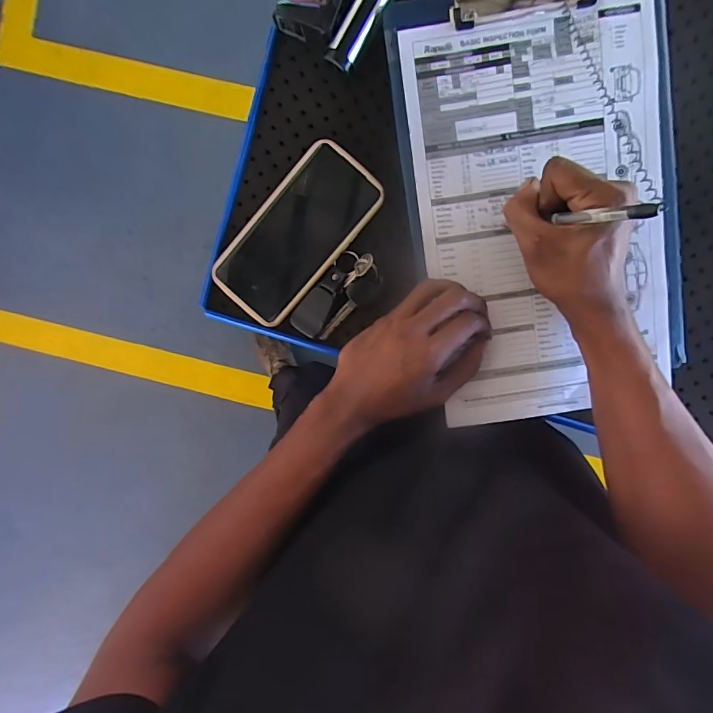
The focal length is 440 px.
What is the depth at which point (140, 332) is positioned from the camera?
1.41 meters

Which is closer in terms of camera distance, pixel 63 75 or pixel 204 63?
pixel 63 75

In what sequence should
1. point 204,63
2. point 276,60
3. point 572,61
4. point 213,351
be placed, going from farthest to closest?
point 204,63
point 213,351
point 276,60
point 572,61

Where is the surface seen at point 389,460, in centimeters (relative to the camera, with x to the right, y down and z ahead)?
(2.9, 9.1, 37.8)

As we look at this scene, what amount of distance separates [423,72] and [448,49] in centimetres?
2.7

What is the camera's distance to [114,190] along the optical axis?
136.5 centimetres

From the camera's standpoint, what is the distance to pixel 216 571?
1.103 feet

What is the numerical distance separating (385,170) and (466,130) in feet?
0.25

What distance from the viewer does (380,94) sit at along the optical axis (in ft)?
1.32

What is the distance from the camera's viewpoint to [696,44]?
0.38 metres

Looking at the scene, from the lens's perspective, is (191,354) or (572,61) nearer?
(572,61)

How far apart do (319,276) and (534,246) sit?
0.19 meters

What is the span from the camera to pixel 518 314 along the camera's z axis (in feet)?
1.32

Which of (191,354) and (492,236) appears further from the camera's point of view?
(191,354)

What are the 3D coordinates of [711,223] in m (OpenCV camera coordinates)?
(0.319, -0.120, 0.391)

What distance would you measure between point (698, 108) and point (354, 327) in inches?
14.33

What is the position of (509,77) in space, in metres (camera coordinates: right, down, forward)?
(0.130, -0.238, 0.371)

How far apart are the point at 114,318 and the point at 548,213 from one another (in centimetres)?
141.2

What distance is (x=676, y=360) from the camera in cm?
40.1

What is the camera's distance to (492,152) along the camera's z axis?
1.240 ft

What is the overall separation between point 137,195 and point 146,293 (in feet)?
1.02

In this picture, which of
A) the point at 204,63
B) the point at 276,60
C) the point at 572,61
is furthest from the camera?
the point at 204,63

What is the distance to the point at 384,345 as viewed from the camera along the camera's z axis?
363mm
